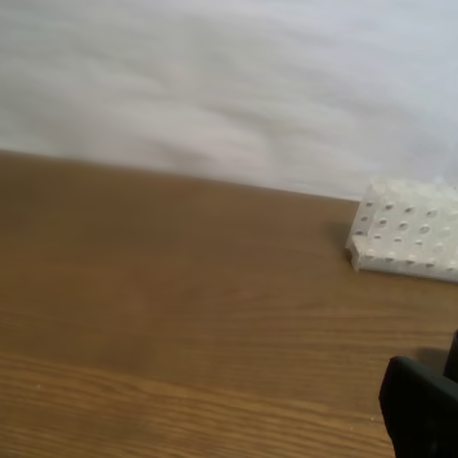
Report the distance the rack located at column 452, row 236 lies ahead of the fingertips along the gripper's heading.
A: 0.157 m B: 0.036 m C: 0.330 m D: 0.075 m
C
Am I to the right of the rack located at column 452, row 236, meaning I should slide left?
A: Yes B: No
B
